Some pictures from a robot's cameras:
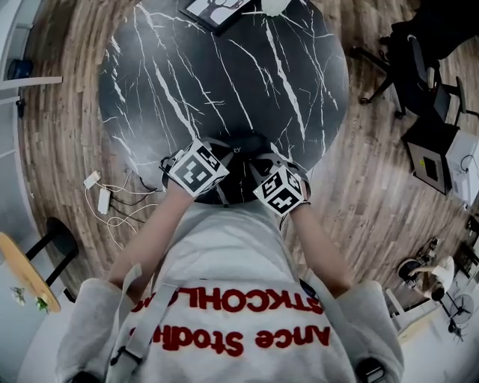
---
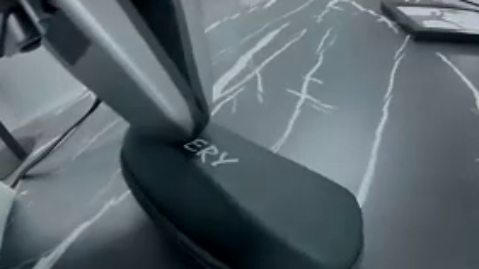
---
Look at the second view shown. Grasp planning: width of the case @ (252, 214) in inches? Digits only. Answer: 2.2
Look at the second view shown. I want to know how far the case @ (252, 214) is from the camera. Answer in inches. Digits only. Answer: 3.6
